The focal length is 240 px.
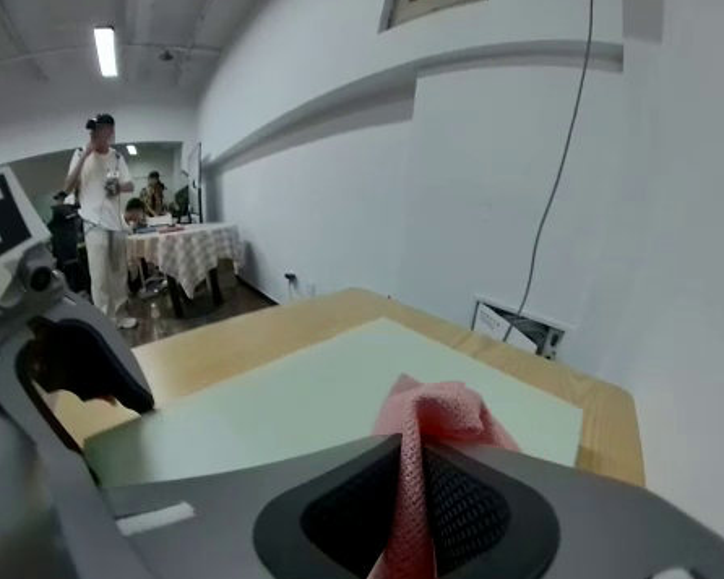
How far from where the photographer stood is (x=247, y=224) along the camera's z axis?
2399 millimetres

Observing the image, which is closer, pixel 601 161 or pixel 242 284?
pixel 601 161

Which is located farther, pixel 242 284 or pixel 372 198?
pixel 242 284

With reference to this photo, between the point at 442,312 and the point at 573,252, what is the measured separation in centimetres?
48.4

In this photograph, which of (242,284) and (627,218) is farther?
(242,284)

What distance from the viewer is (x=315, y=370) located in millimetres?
210

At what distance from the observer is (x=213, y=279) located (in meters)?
2.330

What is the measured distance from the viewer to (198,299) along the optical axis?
8.099ft

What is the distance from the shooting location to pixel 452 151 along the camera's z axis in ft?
2.307

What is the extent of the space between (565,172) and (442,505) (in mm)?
747

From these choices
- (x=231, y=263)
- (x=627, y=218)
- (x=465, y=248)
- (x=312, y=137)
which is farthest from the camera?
(x=231, y=263)

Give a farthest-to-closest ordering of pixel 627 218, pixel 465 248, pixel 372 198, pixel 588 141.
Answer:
pixel 372 198 > pixel 465 248 > pixel 588 141 > pixel 627 218

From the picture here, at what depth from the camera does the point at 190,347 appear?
341 mm

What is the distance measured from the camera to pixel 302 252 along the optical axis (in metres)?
1.690

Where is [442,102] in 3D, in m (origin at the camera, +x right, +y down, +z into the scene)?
(0.238, -0.630, 0.688)

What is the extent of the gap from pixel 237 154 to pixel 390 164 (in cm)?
212.0

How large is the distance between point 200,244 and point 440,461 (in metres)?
2.208

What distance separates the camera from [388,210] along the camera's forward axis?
107.2cm

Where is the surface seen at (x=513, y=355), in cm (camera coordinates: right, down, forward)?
(23.6, 10.4, 32.7)

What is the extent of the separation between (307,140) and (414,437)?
1.712 metres

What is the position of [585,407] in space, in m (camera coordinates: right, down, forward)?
(0.274, 0.147, 0.206)

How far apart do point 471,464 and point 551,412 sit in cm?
14.3

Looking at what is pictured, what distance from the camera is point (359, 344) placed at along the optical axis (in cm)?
24.9
